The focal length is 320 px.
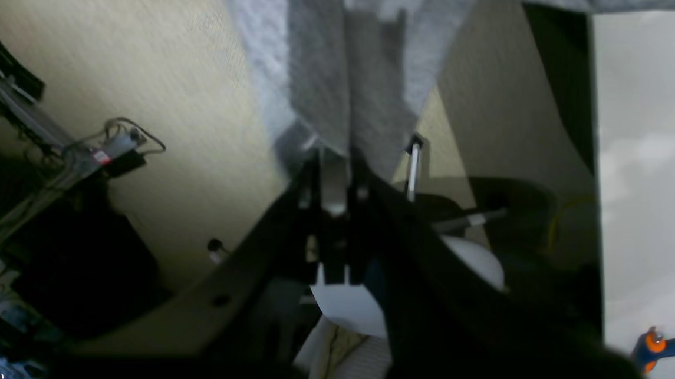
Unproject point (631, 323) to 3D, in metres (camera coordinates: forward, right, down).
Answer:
(0.349, 0.323, 0.147)

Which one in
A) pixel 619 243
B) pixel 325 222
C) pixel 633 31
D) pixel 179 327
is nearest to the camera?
pixel 179 327

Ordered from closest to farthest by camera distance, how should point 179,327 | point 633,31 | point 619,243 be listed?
point 179,327 → point 633,31 → point 619,243

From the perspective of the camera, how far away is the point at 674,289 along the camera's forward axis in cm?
30.2

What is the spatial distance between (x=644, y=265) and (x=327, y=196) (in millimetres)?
346

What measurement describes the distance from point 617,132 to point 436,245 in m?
0.22

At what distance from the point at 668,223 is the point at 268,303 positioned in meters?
0.34

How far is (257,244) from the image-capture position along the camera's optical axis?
7.6 cm

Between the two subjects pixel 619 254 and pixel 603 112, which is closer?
pixel 603 112

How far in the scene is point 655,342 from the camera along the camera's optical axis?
0.35m

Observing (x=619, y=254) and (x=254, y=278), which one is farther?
(x=619, y=254)

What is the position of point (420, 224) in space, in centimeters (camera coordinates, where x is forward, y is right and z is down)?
(8.3, 2.1, 0.9)

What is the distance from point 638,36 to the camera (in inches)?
6.81

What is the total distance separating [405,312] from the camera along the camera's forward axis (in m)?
0.08

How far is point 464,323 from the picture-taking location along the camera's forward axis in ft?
0.18

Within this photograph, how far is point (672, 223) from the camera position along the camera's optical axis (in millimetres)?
252

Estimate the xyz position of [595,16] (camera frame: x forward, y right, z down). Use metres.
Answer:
(0.171, 0.140, -0.094)

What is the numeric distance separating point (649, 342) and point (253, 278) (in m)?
0.48

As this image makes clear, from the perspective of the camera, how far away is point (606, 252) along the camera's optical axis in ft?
0.95

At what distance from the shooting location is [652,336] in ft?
1.14

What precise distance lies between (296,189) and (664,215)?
31.0cm

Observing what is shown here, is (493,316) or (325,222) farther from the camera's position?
(325,222)
